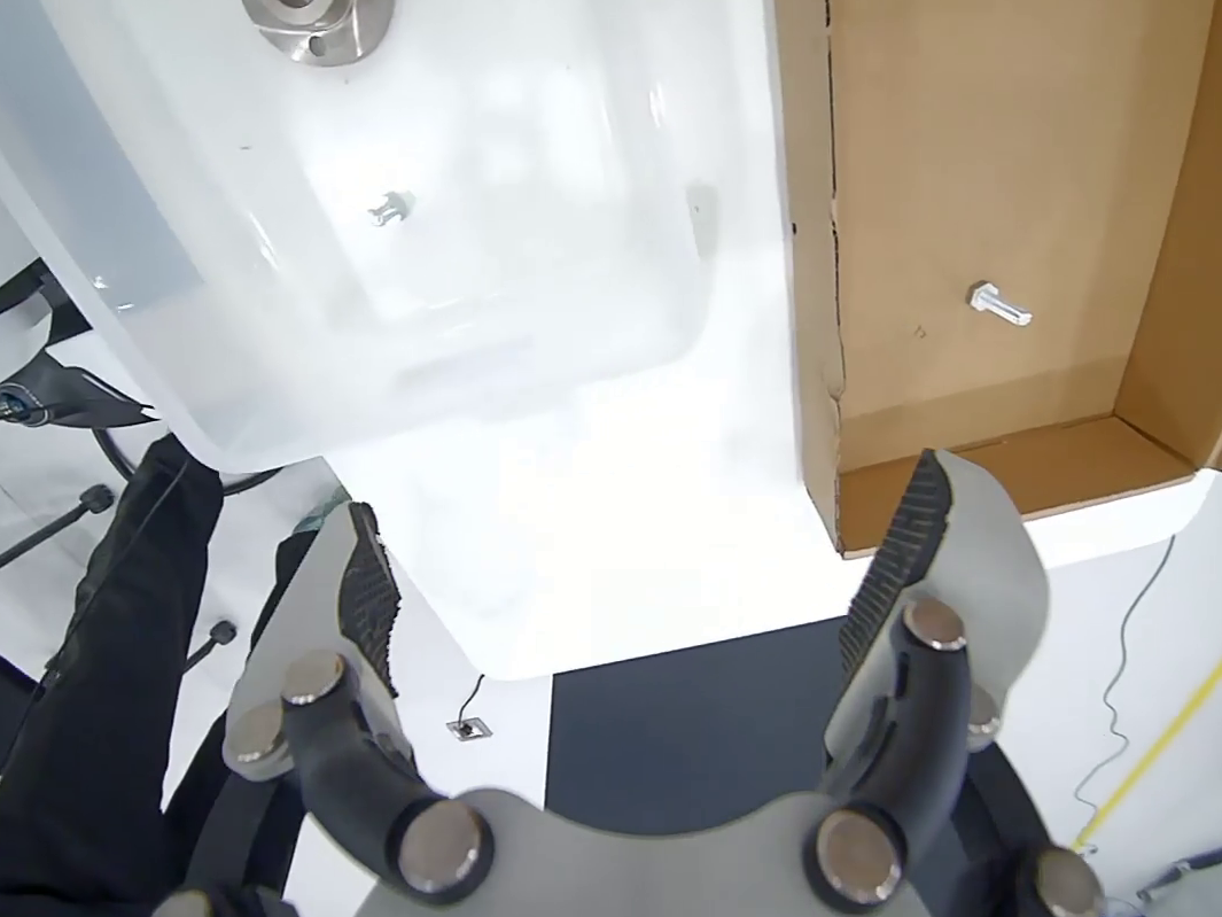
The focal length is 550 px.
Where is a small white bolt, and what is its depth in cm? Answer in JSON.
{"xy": [1001, 304], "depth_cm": 27.4}
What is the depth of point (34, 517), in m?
1.20
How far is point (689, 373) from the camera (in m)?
0.31
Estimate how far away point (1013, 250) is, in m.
0.27
